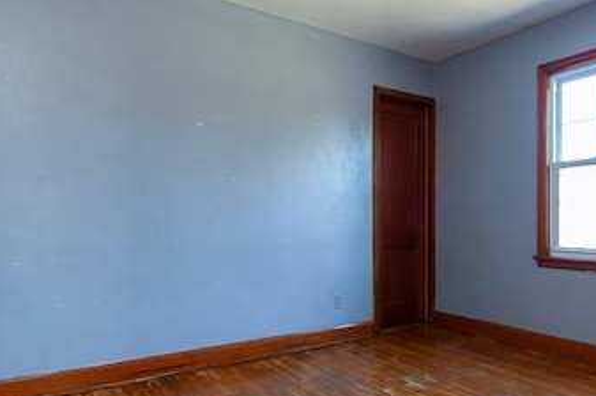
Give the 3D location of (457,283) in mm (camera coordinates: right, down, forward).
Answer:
(1647, 884, 4438)

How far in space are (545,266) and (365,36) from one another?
2.65m

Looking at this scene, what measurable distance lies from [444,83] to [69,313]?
3881 millimetres

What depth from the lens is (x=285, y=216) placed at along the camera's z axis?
13.3 feet

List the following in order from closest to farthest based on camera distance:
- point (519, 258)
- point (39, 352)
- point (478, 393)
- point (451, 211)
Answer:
point (478, 393), point (39, 352), point (519, 258), point (451, 211)

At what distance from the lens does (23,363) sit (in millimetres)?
3144

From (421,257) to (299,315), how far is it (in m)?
1.56

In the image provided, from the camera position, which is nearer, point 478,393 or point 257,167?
point 478,393

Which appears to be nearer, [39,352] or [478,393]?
[478,393]

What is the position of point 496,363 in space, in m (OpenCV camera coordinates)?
(1.53, 1.28, 3.24)

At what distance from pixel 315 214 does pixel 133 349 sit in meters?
1.75

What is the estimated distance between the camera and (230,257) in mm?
3798

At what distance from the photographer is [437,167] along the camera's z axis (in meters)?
4.78

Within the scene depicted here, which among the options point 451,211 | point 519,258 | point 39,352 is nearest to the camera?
point 39,352

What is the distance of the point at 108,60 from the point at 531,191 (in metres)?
3.35

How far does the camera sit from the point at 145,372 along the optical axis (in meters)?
3.41

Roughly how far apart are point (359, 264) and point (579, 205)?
2026 mm

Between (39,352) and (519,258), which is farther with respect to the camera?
(519,258)

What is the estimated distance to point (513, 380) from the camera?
2.84 meters

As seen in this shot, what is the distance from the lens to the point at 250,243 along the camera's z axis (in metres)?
3.88

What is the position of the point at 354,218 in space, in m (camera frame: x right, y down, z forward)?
(0.57, 0.20, 4.36)

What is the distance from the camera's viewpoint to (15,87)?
3.27 m

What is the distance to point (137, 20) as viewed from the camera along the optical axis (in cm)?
359
